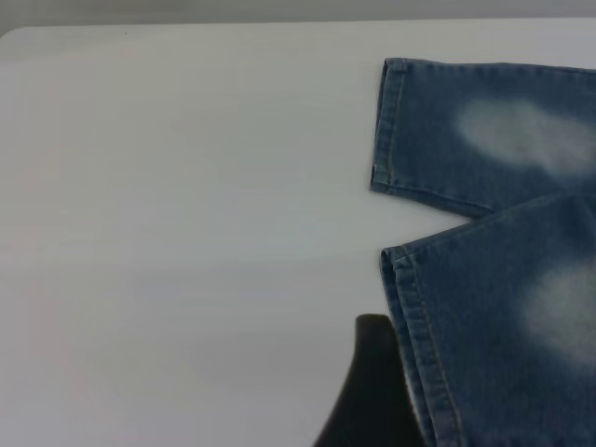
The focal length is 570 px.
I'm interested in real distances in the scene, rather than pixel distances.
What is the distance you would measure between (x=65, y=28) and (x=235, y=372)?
496 mm

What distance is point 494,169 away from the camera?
0.56m

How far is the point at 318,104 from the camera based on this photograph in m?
0.62

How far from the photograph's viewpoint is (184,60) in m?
0.66

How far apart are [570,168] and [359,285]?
249 millimetres

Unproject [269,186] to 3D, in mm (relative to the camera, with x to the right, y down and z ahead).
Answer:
(-34, -42, 550)

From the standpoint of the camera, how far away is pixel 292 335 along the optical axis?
0.46m

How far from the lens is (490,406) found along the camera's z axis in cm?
41.5

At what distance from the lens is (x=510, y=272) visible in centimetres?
48.3

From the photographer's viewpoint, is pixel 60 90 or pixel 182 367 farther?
pixel 60 90

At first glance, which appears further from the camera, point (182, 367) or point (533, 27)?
point (533, 27)

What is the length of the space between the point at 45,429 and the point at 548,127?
0.54 metres

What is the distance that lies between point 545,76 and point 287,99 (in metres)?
0.29

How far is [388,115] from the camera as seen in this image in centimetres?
60.8

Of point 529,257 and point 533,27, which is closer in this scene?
point 529,257

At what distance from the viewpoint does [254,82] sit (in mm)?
641

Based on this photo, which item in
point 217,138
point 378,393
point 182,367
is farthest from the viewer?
point 217,138

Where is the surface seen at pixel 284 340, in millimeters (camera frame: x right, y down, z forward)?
(-16, 88, 454)

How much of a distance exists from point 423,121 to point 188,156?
9.68 inches

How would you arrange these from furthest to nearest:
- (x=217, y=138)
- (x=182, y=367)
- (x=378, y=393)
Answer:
(x=217, y=138) > (x=182, y=367) > (x=378, y=393)

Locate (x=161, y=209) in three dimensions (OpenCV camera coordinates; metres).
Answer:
(-0.133, -0.020, 0.531)

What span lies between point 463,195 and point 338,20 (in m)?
0.34

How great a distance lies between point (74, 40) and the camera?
68.0cm
